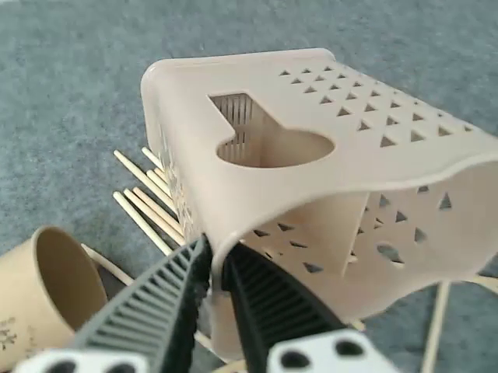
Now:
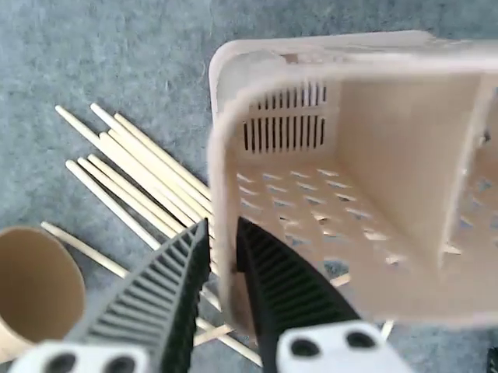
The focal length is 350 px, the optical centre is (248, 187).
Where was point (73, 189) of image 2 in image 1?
[114, 219]
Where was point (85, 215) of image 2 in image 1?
[121, 242]
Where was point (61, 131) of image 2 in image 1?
[114, 172]
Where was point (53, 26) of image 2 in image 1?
[121, 102]
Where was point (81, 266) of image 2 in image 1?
[108, 291]
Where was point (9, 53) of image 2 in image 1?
[84, 117]
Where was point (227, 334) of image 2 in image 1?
hidden
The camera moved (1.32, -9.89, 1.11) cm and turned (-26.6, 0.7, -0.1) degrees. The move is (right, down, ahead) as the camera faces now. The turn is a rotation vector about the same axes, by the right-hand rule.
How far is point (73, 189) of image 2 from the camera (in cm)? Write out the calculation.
Match in image 1: (114, 219)
Lens distortion: small
With the camera's turn undone = (114, 219) rotated by (26.6, -0.7, 0.1) degrees = (100, 49)
Disparity in y = 49 - 189 = -140 px
Pixels from centre = 49 - 187 = -138 px
Depth = (focal length × move down - pixels from centre × move ahead) / disparity = (350 × (-9.89) - (-138) × 1.11) / (-140) = (-3461.5 - (-153.18)) / (-140) = -3308.32 / (-140) = 23.6 cm
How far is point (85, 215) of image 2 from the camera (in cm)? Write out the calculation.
Match in image 1: (121, 242)
Lens distortion: small
With the camera's turn undone = (121, 242) rotated by (26.6, -0.7, 0.1) degrees = (111, 75)
Disparity in y = 75 - 215 = -140 px
Pixels from centre = 75 - 187 = -112 px
Depth = (focal length × move down - pixels from centre × move ahead) / disparity = (350 × (-9.89) - (-112) × 1.11) / (-140) = (-3461.5 - (-124.32)) / (-140) = -3337.18 / (-140) = 23.8 cm
